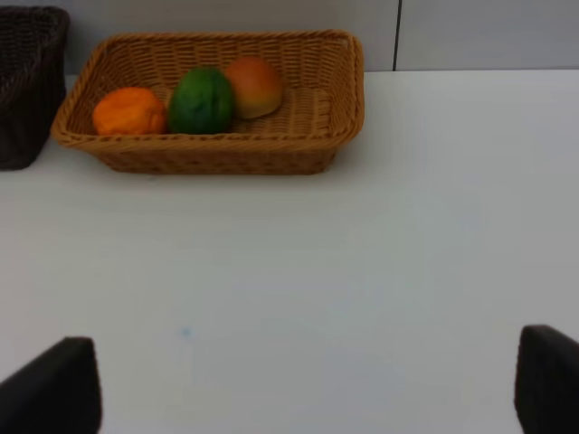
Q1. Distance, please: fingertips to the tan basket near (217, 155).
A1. Estimated at 40.6 cm.

